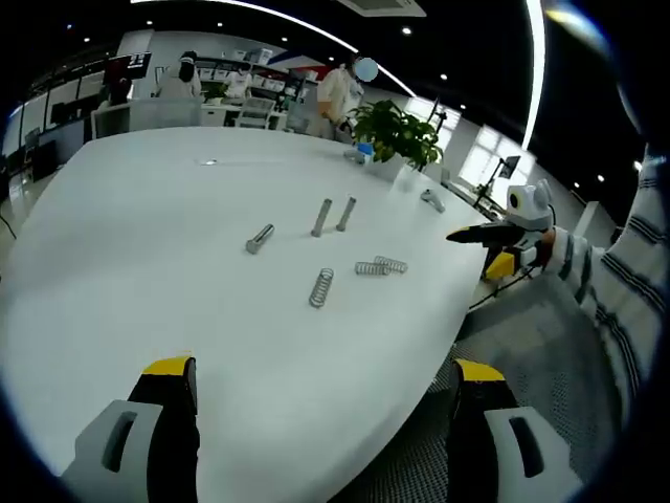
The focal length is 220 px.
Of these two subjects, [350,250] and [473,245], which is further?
[473,245]

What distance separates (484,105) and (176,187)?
223.75 inches

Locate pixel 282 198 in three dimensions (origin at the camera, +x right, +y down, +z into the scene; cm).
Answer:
(-8.9, -11.5, 39.3)

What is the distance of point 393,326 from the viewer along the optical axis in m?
0.236

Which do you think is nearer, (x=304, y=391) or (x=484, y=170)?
(x=304, y=391)

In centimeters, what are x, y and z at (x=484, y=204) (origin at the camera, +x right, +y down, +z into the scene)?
(229.2, -82.6, 262.9)

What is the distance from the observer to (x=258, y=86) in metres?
4.097

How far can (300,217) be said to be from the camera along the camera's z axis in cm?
35.9

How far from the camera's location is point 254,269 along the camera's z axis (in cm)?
23.4

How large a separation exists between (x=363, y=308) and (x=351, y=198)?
17.7 centimetres

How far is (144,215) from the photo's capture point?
0.230 metres

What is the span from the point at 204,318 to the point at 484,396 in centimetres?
20.3

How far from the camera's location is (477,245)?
0.650 metres

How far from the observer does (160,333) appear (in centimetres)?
13.6

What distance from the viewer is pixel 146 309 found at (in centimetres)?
14.4

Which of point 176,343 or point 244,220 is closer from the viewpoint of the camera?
point 176,343

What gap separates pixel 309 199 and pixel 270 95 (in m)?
5.643
